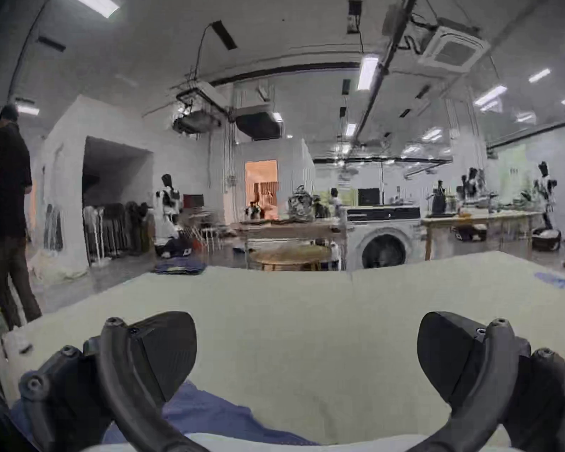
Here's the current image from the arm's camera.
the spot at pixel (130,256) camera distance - 359.5 centimeters
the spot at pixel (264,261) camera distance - 169.1 centimeters
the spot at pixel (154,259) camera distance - 339.0 centimeters
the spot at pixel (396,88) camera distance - 555.8 centimeters
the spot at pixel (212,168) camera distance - 609.7 centimeters
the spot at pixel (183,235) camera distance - 360.6 centimeters
